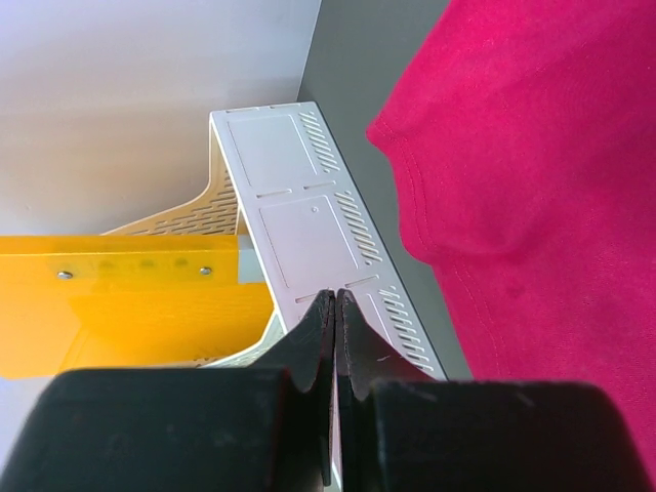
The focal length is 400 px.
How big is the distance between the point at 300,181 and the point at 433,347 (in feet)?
0.49

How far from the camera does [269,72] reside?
336 millimetres

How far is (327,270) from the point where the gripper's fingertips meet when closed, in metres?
0.12

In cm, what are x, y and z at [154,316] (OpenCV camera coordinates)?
(-15.1, 5.9, 33.6)

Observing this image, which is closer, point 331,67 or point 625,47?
point 625,47

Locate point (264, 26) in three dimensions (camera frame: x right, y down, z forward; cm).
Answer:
(-5.1, -16.5, 29.8)

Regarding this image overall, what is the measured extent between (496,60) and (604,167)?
0.207 feet

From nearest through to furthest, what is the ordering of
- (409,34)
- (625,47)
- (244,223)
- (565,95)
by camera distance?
(625,47), (565,95), (409,34), (244,223)

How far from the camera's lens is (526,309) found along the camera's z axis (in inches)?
7.27

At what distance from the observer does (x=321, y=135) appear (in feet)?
1.07

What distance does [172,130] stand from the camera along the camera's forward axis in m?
0.35

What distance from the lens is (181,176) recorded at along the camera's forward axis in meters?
0.41

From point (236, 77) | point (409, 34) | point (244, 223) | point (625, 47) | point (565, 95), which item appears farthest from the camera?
point (236, 77)

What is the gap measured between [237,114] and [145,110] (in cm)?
7.9

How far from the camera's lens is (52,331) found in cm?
32.6

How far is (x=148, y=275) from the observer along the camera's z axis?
0.27m

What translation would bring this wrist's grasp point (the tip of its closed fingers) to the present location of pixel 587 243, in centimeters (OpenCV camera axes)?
(9.5, -2.0, 0.1)

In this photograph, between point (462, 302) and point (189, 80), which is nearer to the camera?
point (462, 302)

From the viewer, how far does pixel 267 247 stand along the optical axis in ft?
0.87

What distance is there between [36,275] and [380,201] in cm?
23.1

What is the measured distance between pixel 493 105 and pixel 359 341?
13.3 cm

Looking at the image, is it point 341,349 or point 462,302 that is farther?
point 462,302

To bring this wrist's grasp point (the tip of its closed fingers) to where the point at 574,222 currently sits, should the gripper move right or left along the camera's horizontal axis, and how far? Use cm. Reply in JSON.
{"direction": "right", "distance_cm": 9.2}

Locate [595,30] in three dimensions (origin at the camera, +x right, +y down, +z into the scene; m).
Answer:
(0.087, -0.072, 0.131)

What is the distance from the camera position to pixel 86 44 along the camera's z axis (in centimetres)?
26.1

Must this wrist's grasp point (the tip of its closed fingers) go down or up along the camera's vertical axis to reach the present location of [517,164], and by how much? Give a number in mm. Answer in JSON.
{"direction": "up", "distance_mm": 54}

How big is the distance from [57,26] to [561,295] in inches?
12.54
